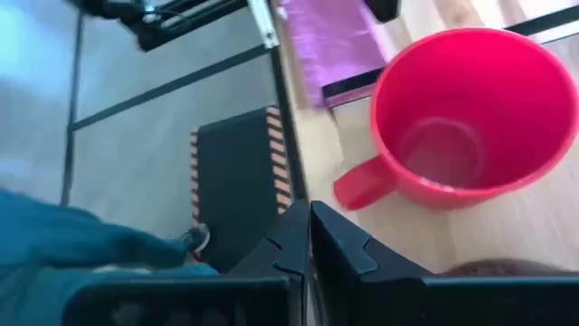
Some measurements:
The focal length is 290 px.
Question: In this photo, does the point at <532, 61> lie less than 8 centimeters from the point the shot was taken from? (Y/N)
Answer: N.

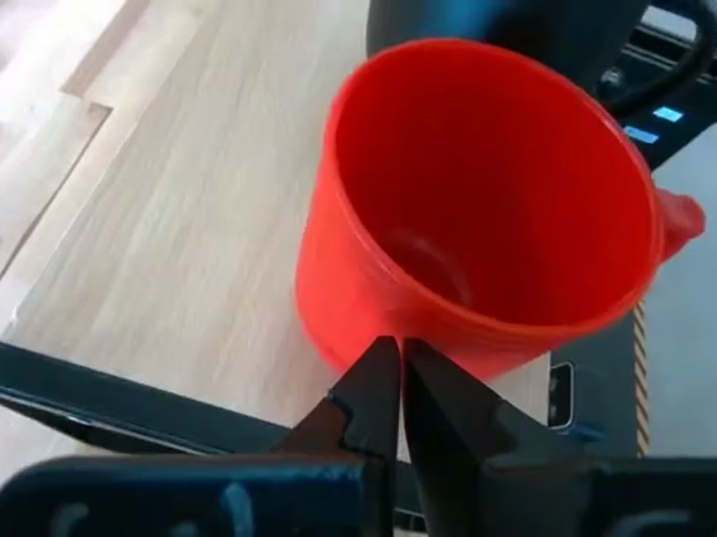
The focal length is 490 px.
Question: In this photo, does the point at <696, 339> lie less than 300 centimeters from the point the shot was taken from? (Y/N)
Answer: Y.

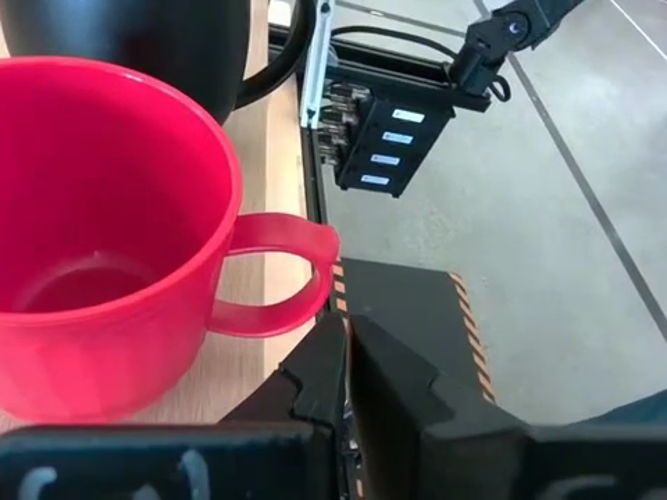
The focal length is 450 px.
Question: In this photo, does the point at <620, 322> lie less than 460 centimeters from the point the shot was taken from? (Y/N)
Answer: Y.

